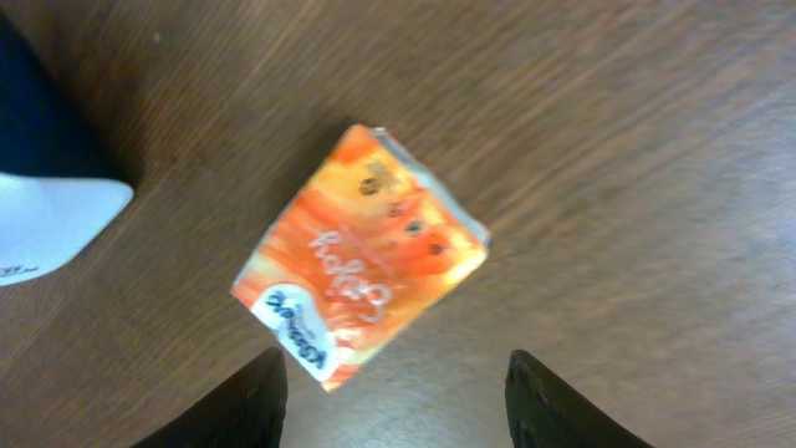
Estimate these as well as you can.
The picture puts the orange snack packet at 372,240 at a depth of 11.9cm.
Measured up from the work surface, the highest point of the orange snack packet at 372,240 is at 2.9cm.
